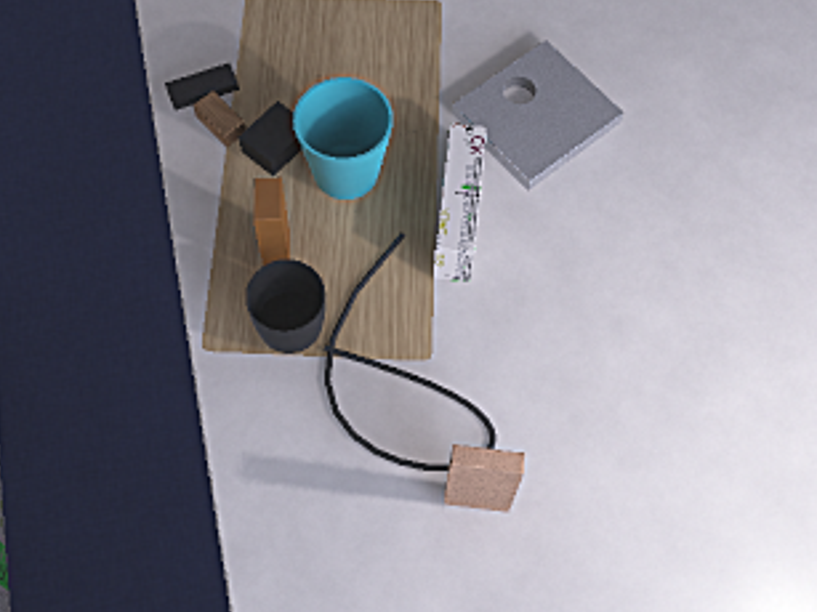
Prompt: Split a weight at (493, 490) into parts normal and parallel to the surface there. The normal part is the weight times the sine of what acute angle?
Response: ~0°

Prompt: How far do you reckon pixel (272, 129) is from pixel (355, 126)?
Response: ~8 centimeters

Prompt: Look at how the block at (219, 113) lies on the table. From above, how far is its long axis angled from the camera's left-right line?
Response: ~47°

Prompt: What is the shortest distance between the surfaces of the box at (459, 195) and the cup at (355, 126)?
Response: ~5 centimeters

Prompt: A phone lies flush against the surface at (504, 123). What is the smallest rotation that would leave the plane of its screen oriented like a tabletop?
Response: ~0°

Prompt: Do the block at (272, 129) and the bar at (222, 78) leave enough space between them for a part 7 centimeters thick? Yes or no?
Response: no

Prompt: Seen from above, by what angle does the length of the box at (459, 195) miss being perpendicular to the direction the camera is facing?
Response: ~84°

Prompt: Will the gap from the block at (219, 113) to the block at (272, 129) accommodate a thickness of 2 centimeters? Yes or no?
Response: no

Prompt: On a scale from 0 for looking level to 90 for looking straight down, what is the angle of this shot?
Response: ~66°

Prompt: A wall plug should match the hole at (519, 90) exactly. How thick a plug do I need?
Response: ~3 centimeters

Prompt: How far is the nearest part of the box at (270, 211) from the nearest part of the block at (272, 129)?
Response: ~6 centimeters

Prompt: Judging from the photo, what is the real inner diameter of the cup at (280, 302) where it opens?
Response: ~6 centimeters

